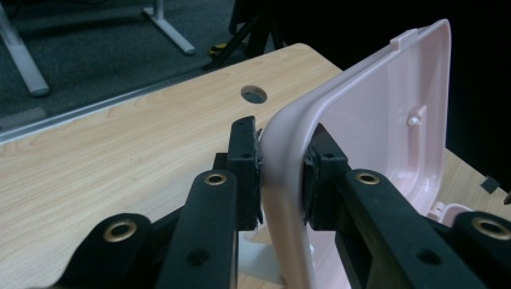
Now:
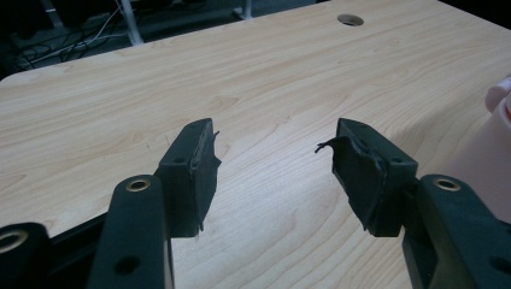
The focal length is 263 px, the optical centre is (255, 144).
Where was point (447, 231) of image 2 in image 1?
on the gripper
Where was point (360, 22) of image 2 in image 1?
[264, 97]
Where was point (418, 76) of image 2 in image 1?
hidden
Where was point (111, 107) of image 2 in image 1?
out of view
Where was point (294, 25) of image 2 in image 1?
[194, 105]
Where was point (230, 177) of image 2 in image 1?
out of view
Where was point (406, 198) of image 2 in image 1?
on the gripper
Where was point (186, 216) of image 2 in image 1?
on the gripper
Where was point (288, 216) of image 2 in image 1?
out of view
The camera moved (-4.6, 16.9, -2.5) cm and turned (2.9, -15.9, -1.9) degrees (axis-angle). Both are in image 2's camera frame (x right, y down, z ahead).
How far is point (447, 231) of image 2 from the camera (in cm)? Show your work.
In image 1: it moves with the camera, so can't triangulate
Estimated depth ≈ 5.5 cm
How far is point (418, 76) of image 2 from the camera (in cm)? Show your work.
In image 1: hidden, so can't triangulate
Estimated depth ≈ 38.0 cm
